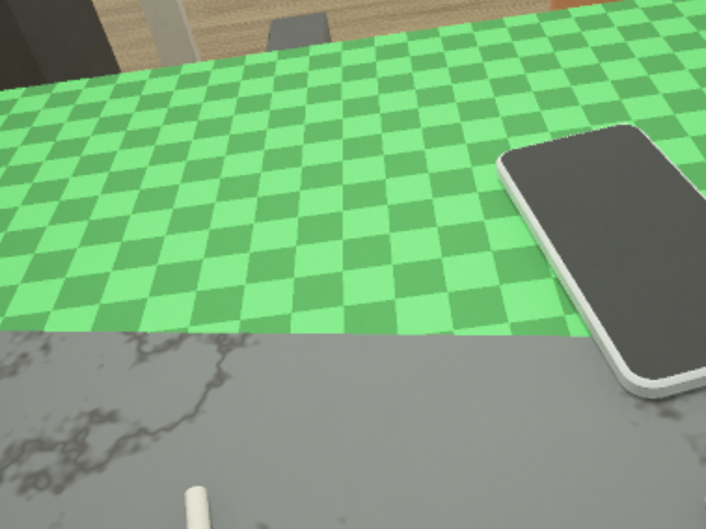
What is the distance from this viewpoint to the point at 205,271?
310mm

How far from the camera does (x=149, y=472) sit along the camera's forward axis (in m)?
0.24

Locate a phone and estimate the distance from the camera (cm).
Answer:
[654, 263], 25.4 cm

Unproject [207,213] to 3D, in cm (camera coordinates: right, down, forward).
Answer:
(-6.6, -2.3, 34.1)

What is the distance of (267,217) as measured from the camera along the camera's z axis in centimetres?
33.1

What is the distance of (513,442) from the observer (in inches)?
8.66

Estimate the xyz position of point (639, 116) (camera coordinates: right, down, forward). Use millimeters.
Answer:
(137, -71, 342)

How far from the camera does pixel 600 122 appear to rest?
13.55 inches

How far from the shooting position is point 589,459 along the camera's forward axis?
21.1cm

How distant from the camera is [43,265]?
0.33 metres

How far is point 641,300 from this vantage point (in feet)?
0.80
